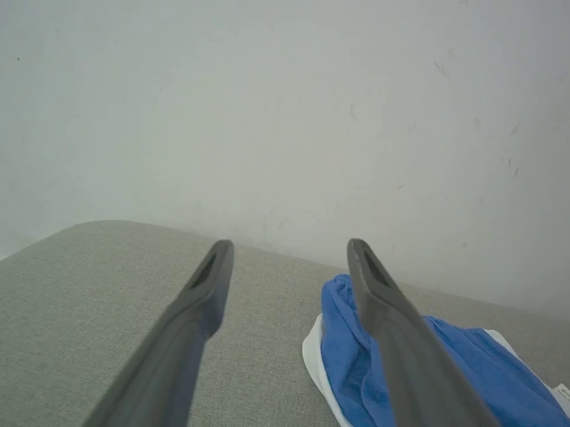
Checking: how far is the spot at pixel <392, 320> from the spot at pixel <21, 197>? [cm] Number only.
87.8
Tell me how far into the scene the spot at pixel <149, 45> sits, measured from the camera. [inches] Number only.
19.7
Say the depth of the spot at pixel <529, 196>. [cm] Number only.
48.5
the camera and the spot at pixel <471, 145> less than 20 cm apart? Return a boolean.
false
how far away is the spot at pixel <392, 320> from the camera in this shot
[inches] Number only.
2.8
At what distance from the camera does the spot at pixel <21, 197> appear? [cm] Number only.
68.0
